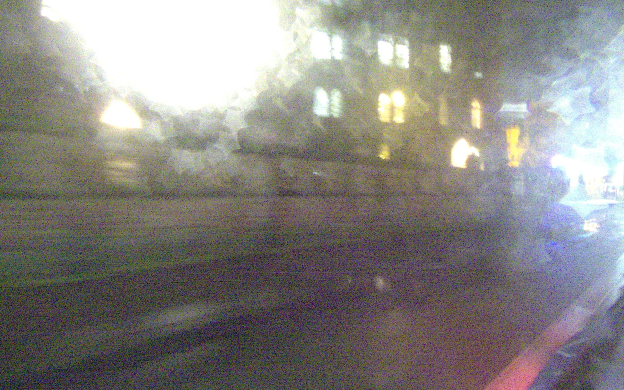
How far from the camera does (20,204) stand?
436 centimetres

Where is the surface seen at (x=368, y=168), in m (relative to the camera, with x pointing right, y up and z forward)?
(1.69, 0.62, 9.01)

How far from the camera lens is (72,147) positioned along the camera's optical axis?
4.67m

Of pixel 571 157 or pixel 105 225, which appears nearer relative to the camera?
pixel 105 225

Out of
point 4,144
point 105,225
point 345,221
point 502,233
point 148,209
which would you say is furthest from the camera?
point 502,233

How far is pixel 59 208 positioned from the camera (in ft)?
15.0

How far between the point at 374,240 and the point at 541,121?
41484 mm

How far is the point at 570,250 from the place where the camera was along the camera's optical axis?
339 inches

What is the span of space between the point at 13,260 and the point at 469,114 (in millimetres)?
27265

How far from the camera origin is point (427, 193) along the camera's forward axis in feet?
36.3

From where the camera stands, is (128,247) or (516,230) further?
(516,230)

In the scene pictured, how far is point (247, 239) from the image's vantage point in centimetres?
656

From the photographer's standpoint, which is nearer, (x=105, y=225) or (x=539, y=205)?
(x=105, y=225)

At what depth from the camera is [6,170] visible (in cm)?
437

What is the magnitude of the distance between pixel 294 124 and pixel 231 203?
1522cm

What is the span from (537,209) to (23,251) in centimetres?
2963

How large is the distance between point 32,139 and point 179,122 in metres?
16.0

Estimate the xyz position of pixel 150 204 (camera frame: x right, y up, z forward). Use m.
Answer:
(-2.65, -0.22, 5.43)

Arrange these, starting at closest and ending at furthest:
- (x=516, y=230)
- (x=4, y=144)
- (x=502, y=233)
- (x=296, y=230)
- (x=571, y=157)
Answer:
(x=4, y=144)
(x=296, y=230)
(x=502, y=233)
(x=516, y=230)
(x=571, y=157)

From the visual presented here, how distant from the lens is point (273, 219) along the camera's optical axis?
6916mm

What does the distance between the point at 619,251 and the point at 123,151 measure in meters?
11.6

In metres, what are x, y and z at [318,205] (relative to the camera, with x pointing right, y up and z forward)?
(0.25, -0.33, 7.87)

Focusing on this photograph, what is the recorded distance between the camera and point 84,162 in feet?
15.6
